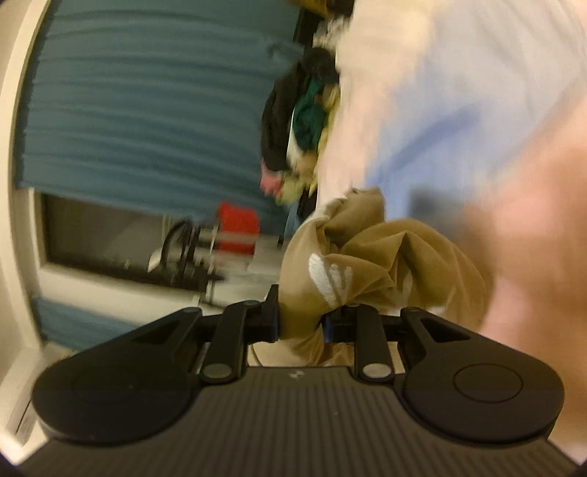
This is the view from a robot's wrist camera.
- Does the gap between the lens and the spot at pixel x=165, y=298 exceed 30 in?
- Yes.
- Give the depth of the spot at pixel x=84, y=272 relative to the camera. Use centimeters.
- 156.7 cm.
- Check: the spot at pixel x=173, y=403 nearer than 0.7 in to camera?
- No.
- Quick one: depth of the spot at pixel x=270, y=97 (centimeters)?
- 110.7 cm.
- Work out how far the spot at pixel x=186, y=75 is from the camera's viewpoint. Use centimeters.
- 123.4 cm.
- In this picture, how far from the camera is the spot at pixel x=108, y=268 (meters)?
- 1.635 m.
